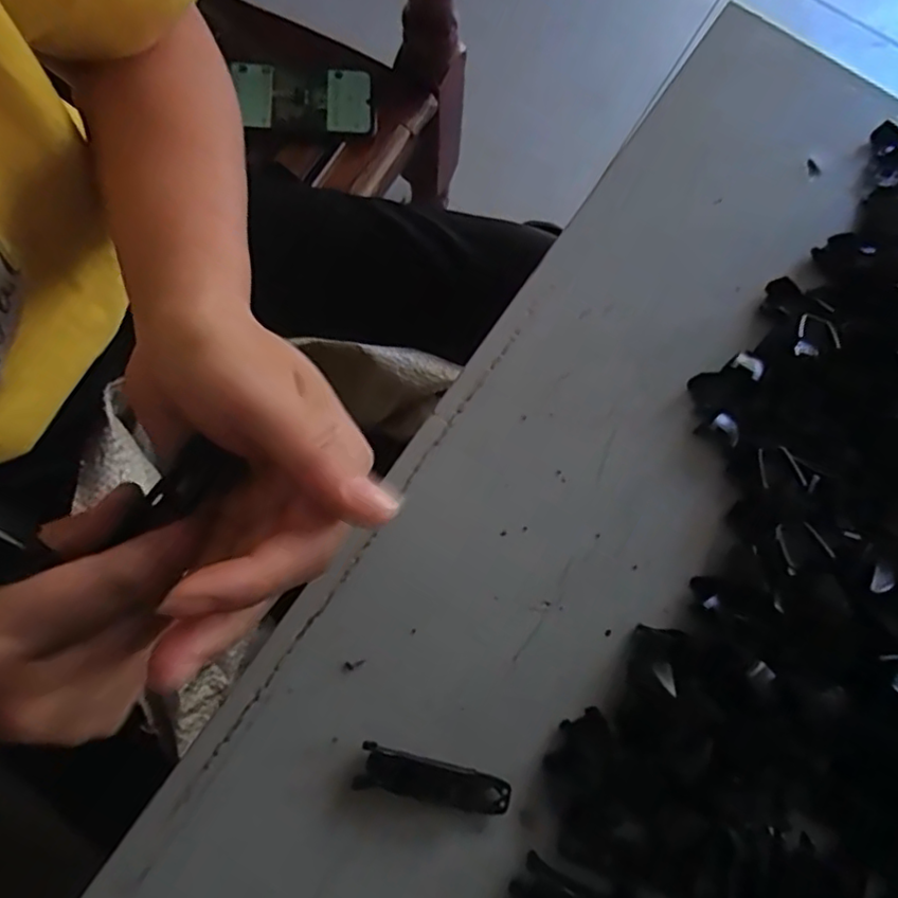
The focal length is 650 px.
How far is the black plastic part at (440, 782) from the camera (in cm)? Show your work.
Edges: (363, 766), (510, 796)
Physical size ≈ 6.3 cm
Apparent size = √((510 − 363)² + (796 − 766)²) = 150 px
Distance = focal length × physical size ÷ apparent size = 650 × 6.3 ÷ 150 = 27.3 cm
